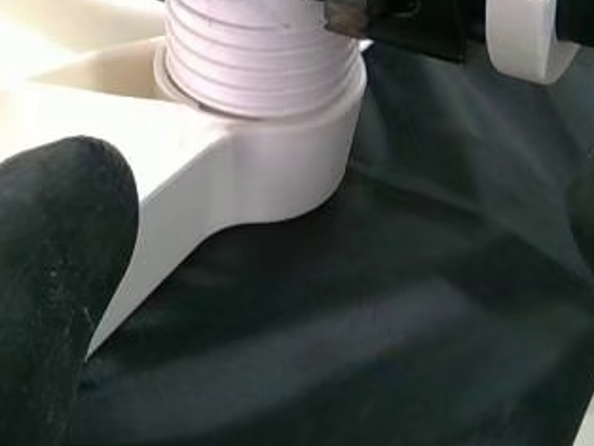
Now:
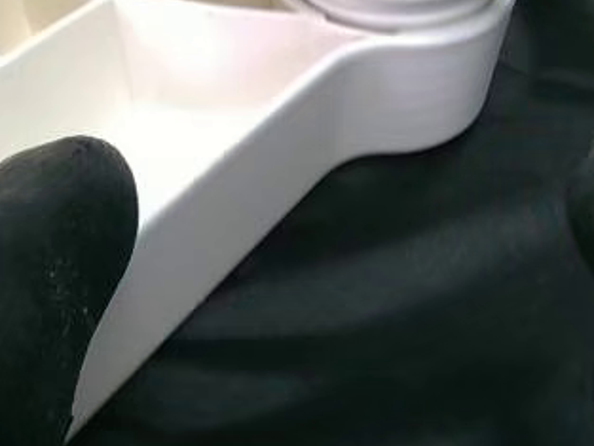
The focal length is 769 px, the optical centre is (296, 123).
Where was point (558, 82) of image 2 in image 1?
[409, 191]
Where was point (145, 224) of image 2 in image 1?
hidden
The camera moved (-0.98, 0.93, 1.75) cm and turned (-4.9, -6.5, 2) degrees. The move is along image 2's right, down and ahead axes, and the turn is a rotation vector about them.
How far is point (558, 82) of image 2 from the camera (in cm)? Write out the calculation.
Match in image 1: (409, 191)
Lens distortion: small
Without the rotation = (409, 191) rotated by (4.9, 6.5, -2) degrees = (501, 120)
Shift in x = 501 - 558 = -57 px
Pixels from centre = 501 - 296 = 205 px
Depth = (focal length · move right - pixels from centre · move ahead) / shift = (769 · (-0.98) - 205 · 1.75) / (-57) = (-753.62 - 358.75) / (-57) = -1112.37 / (-57) = 19.5 cm
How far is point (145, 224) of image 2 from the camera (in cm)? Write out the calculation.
Match in image 1: hidden, so can't triangulate
Depth ≈ 11.4 cm
